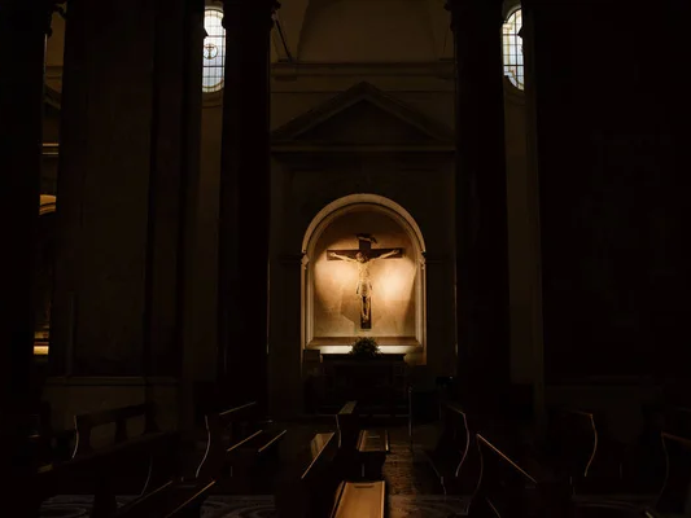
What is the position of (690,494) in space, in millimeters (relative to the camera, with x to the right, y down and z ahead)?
(1106, 755, 2481)

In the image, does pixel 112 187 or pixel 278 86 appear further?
pixel 278 86

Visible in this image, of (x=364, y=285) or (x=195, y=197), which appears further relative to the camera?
(x=364, y=285)

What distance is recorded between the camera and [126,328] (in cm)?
930

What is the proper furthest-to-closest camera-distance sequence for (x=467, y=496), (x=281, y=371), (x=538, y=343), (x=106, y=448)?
1. (x=281, y=371)
2. (x=538, y=343)
3. (x=467, y=496)
4. (x=106, y=448)

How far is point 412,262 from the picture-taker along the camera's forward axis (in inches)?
741

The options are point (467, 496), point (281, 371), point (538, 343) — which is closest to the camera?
point (467, 496)

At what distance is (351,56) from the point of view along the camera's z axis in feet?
62.3

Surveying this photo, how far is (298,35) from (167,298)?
36.2 ft

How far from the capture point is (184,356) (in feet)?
31.0

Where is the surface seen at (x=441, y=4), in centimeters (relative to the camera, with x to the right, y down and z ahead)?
(226, -599, 1831)

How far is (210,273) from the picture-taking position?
17697 mm

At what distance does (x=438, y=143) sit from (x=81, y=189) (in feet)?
31.9

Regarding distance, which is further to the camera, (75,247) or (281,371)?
(281,371)

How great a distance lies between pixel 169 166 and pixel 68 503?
444cm

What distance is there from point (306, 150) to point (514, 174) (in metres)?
4.83

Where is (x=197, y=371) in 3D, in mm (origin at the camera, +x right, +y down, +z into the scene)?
(-3275, 2486, 17341)

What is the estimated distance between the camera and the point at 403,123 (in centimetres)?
1775

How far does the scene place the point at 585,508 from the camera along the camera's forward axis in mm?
4267

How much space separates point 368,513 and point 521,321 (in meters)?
13.6

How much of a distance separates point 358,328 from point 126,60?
10.3 m

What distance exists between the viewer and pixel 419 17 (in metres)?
18.9

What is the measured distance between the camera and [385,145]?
17705 mm
